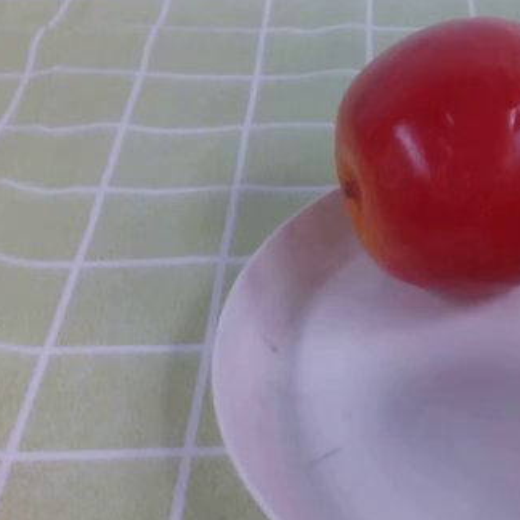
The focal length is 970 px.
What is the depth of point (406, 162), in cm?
24.8
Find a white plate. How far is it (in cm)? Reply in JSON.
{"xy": [394, 416], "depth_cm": 27.1}
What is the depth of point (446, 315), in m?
0.301
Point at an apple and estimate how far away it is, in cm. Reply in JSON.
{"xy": [472, 140], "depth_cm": 24.5}
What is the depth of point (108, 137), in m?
0.382
